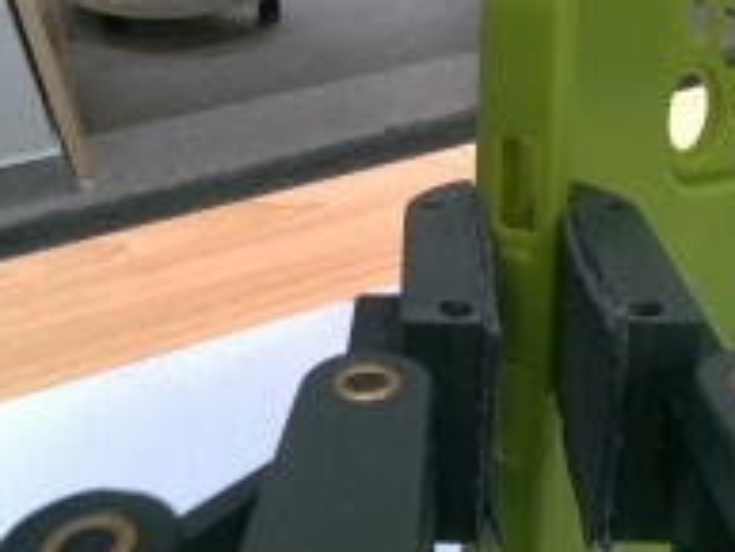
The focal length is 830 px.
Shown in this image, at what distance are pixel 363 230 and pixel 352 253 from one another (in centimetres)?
1.5

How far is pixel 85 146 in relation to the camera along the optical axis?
1377 millimetres

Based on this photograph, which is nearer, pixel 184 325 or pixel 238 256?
pixel 184 325

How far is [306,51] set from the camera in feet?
5.544

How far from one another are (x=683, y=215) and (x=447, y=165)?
0.263m

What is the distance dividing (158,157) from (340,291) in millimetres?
1187

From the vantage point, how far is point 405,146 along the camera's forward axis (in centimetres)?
144.1

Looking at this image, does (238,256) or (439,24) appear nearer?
(238,256)

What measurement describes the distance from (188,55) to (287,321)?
151.5 cm

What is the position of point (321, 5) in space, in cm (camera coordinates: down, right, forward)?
(-60.8, -10.0, 182.4)

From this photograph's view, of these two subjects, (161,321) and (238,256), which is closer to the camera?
(161,321)

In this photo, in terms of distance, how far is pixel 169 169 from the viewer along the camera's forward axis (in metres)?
1.421

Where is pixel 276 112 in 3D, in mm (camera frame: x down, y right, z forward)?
(-306, -167, 1534)

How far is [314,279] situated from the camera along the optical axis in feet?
1.107

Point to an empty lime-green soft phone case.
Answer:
[660, 131]

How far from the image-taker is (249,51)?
1.700m

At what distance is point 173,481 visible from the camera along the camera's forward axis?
25.1 centimetres

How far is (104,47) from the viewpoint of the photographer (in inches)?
68.38
